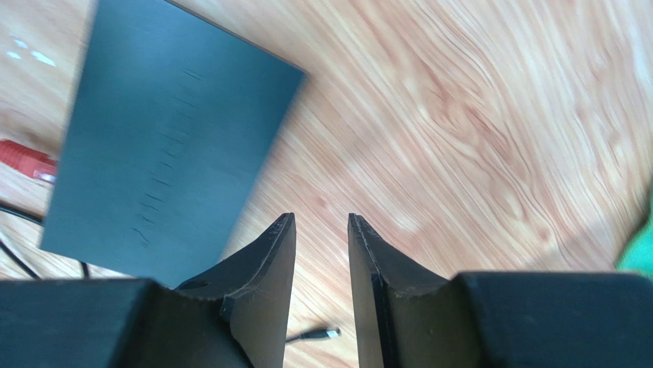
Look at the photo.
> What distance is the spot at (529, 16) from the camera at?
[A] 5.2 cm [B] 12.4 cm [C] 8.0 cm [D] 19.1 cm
[D]
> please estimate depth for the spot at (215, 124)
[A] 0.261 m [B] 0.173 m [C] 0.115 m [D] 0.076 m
[B]
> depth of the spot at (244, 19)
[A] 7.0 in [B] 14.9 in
[A]
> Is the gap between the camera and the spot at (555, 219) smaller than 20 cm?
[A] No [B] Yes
[A]
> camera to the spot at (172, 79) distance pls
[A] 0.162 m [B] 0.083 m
[A]
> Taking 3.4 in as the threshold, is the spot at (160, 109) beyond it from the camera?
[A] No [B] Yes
[B]
